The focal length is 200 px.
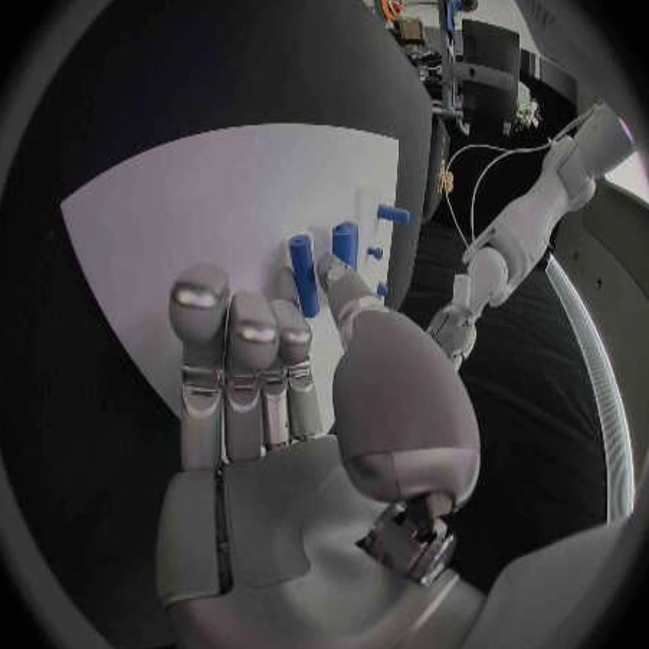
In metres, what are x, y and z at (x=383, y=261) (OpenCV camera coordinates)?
(0.107, -0.092, 0.335)

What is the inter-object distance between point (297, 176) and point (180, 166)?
8.1cm

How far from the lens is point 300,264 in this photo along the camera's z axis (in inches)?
5.09

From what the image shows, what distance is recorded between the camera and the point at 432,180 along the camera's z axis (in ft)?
3.58

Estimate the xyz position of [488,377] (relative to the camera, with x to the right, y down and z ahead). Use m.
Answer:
(0.925, 0.238, 0.849)

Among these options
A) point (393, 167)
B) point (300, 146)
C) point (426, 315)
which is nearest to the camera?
point (300, 146)

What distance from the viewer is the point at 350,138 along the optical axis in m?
0.16

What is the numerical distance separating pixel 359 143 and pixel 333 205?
0.07 metres

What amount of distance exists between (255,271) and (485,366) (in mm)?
1279

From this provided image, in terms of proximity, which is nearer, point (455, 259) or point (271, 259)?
point (271, 259)

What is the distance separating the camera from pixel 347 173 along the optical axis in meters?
0.17

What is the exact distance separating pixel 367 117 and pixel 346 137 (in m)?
0.06

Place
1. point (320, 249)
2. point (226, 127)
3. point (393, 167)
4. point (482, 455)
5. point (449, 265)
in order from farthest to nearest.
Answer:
point (449, 265)
point (482, 455)
point (393, 167)
point (320, 249)
point (226, 127)

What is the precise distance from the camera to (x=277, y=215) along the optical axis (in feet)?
0.40

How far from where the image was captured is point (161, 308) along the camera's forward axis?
78mm

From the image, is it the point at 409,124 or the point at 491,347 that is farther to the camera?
the point at 491,347

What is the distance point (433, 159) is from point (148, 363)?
1572 millimetres

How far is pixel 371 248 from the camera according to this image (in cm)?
24.6

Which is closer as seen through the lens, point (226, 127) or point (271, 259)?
point (226, 127)

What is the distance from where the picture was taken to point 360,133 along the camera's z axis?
168 mm

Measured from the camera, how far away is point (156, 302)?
0.244ft

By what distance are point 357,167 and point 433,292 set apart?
4.668 feet

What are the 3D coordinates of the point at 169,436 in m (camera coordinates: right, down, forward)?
(-0.103, 0.059, 0.095)
